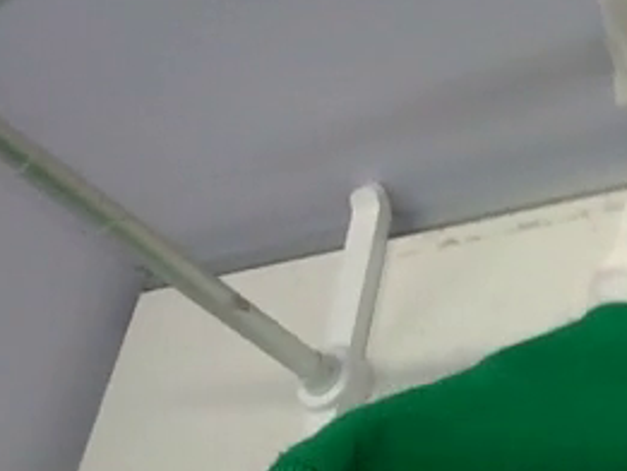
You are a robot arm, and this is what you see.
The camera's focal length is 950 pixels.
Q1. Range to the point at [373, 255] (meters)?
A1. 0.807m

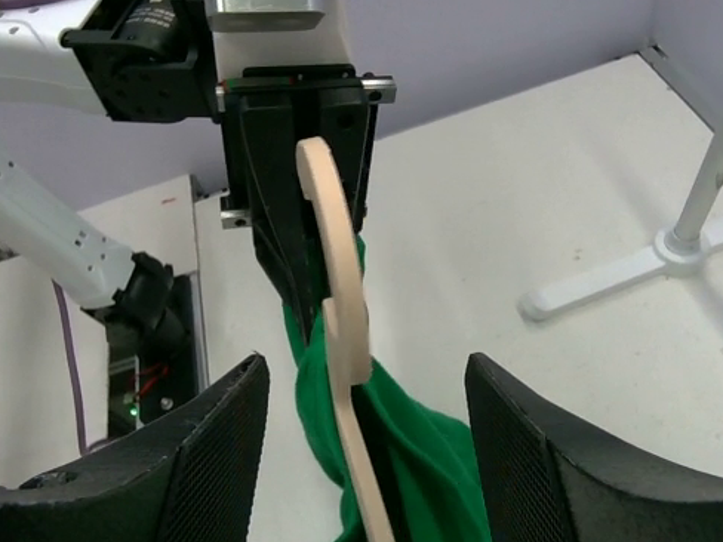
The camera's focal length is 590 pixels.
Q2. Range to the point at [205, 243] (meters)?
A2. 0.821m

